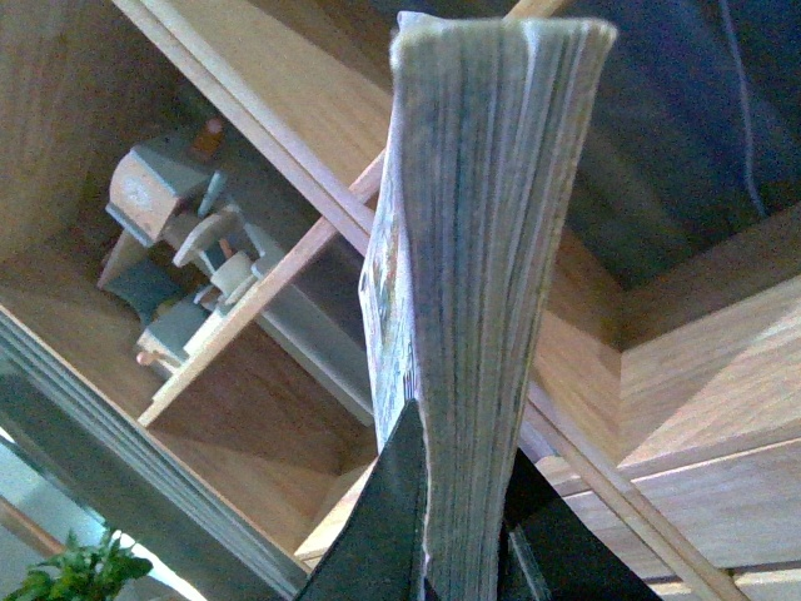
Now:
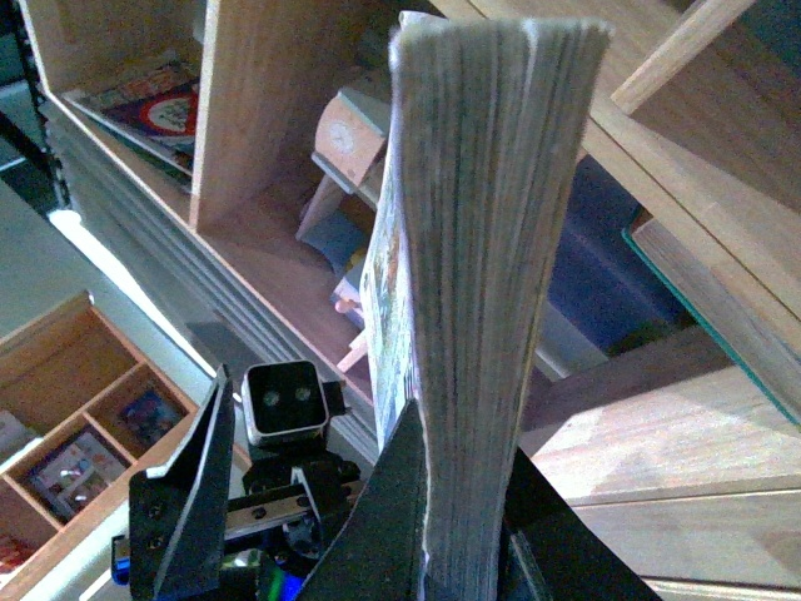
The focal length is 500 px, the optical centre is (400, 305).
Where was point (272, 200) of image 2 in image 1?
[70, 246]
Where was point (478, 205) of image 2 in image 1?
moved
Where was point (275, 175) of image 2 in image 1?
[76, 220]
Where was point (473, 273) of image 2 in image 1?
moved
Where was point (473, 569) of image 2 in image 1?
moved
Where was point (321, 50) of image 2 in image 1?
[124, 103]
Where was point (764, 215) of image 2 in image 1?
hidden
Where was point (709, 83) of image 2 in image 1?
hidden
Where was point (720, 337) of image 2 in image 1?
hidden
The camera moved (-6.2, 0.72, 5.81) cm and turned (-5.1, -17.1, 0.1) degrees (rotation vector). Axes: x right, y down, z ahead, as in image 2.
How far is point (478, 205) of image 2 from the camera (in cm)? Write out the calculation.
Same point in image 1: it moved, so can't triangulate
Depth by eye ≈ 6.0 cm
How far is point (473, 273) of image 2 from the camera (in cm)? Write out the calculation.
Same point in image 1: it moved, so can't triangulate
Depth by eye ≈ 6.2 cm
